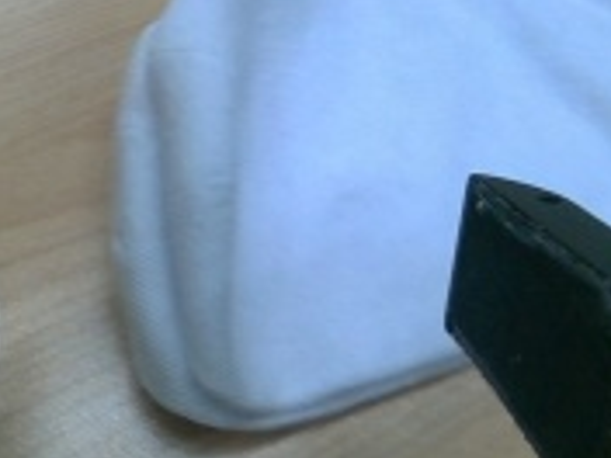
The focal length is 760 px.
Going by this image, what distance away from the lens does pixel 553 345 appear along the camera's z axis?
86mm

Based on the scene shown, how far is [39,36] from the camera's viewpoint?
0.507 feet

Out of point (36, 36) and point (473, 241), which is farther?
point (36, 36)

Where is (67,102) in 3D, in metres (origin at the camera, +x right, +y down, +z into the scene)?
(-0.048, -0.026, 0.148)

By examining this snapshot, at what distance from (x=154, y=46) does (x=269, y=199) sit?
4.0cm

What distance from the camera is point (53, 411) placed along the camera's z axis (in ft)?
0.390

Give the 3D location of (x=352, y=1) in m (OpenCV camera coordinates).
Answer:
(0.009, -0.049, 0.167)

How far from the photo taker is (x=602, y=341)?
7.9cm

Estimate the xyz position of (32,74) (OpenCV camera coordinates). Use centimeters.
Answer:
(-5.6, -3.2, 15.0)

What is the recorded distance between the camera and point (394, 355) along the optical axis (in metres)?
0.135

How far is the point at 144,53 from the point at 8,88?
29 millimetres

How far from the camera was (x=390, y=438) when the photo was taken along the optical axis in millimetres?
131

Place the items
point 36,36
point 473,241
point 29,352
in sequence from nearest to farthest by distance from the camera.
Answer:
point 473,241
point 29,352
point 36,36

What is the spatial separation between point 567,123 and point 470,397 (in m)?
0.065

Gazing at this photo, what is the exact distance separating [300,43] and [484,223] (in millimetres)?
74

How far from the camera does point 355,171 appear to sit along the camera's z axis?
15.0 cm

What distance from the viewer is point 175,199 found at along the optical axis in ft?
0.439

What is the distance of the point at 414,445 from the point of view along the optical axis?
131 millimetres

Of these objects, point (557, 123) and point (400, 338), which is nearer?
point (400, 338)

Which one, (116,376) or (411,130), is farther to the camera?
(411,130)

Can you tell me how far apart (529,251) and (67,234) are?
0.267ft

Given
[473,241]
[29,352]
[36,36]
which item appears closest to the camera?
[473,241]
